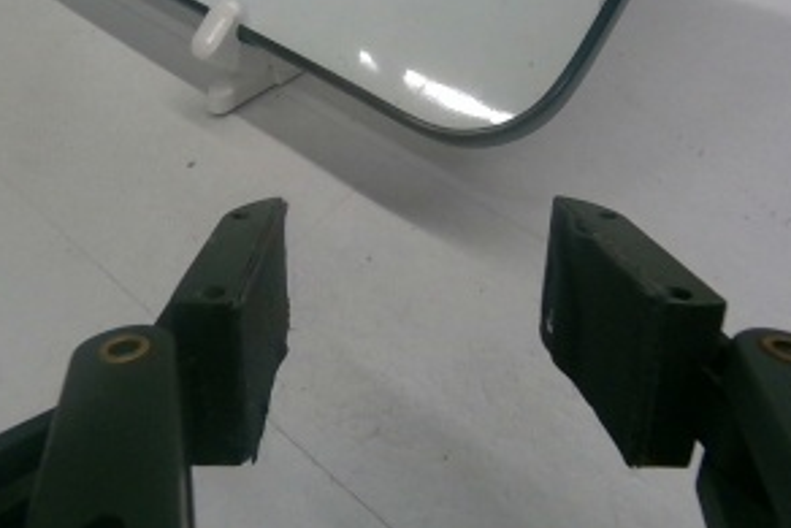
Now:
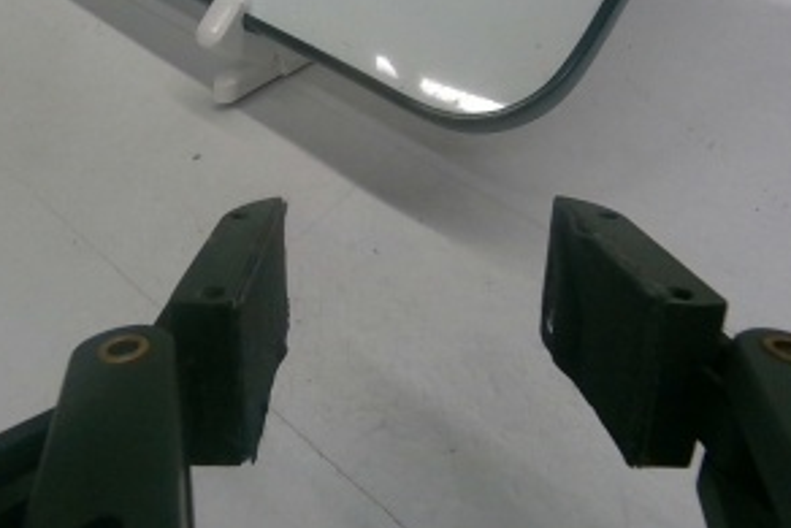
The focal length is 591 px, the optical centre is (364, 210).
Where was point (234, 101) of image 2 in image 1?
[229, 111]
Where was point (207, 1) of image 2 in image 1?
[202, 11]
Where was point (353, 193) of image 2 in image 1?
[347, 201]
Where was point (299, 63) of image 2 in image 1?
[292, 73]
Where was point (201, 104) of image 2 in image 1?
[196, 111]
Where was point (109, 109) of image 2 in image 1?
[104, 116]
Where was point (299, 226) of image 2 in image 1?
[294, 232]
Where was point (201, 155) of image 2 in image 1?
[196, 163]
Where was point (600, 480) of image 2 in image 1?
[591, 487]
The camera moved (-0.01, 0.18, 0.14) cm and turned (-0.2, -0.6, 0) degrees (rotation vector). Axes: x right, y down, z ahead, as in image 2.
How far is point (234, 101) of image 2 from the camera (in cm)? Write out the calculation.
Same point in image 1: (229, 111)
Lens distortion: small
Without the rotation = (229, 111) rotated by (0.2, 0.6, 0) degrees = (235, 109)
Disparity in y = 109 - 101 = 8 px, too small to triangulate
Estimated depth ≈ 22.0 cm
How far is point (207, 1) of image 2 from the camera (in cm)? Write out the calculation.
Same point in image 1: (202, 11)
Lens distortion: small
Without the rotation = (202, 11) rotated by (0.2, 0.6, 0) degrees = (208, 9)
Disparity in y = 9 - 1 = 8 px, too small to triangulate
Estimated depth ≈ 20.8 cm
